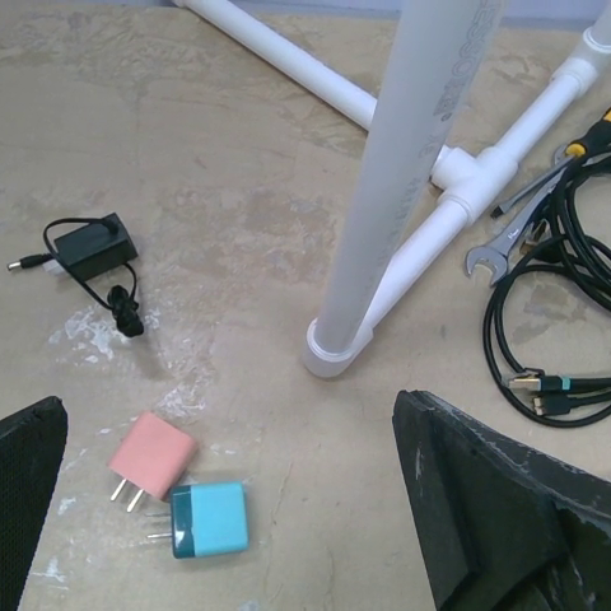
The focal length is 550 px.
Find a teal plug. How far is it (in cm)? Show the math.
Position in the image: (209, 521)
Opposite edges: (195, 485), (201, 555)
Size in pixels = √((201 - 195)² + (555 - 485)²) = 70 px
True size ≈ 3.9 cm
Distance = focal length × true size / size in pixels = 550 × 3.9 / 70 = 30.6 cm
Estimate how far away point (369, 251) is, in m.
0.23
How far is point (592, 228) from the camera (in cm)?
44.9
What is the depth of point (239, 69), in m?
0.50
